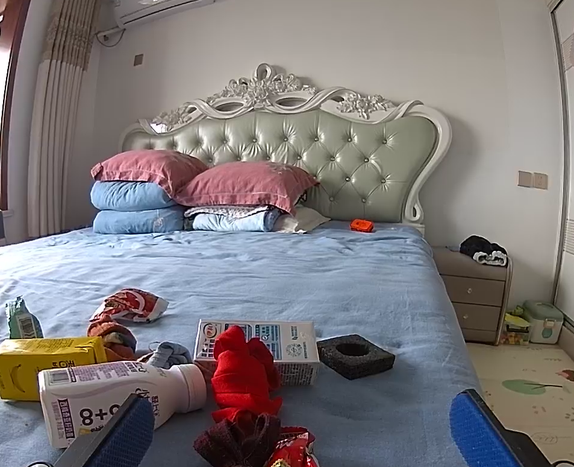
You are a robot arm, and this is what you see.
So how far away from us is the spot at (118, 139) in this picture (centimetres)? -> It's 253 cm away.
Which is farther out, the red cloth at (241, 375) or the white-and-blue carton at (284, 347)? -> The white-and-blue carton, I'd say.
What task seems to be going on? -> Possibly picking up scattered items
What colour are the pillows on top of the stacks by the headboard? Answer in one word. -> Pink
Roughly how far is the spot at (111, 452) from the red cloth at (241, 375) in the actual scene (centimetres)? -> Close to 20 cm.
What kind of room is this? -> It is a bedroom with a large bed in it.
